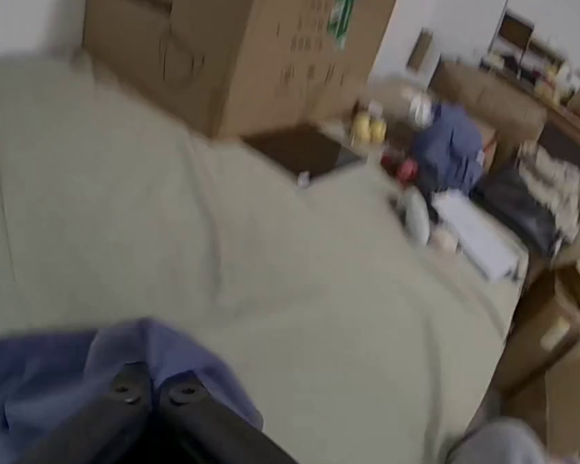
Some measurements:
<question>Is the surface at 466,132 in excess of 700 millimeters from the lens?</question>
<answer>yes</answer>
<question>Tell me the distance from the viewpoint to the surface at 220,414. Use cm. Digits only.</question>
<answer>8.3</answer>
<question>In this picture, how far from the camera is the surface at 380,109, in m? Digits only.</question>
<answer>1.054</answer>
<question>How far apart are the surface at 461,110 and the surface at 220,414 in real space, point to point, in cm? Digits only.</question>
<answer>109.3</answer>
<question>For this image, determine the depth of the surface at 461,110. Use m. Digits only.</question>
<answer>0.990</answer>
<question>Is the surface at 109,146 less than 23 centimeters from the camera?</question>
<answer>no</answer>
